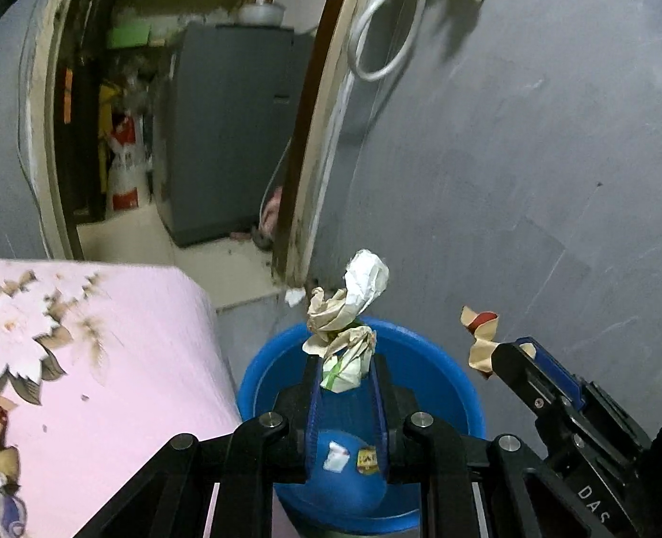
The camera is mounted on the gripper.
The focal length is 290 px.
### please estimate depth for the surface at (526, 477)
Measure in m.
0.047 m

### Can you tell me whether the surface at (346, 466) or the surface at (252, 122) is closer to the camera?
The surface at (346, 466)

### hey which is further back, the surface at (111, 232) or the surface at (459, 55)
The surface at (111, 232)

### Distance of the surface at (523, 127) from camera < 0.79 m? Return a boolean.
True

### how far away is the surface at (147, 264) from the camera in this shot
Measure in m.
0.969 m

